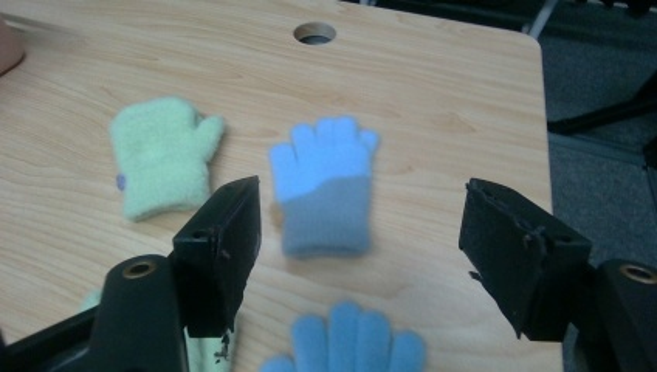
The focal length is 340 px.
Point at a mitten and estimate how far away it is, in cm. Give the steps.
Position in the image: (165, 138)
Edges: (118, 165), (216, 145)
Size in the image = √((216 − 118)² + (165 − 145)²) = 100 px
Real size ≈ 7.2 cm
Distance = focal length × real size ÷ size in the image = 340 × 7.2 ÷ 100 = 24.5 cm
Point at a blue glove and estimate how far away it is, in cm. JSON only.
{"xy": [349, 347], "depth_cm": 18.5}
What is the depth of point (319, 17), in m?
0.413
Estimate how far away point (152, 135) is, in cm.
26.1
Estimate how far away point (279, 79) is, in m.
0.338
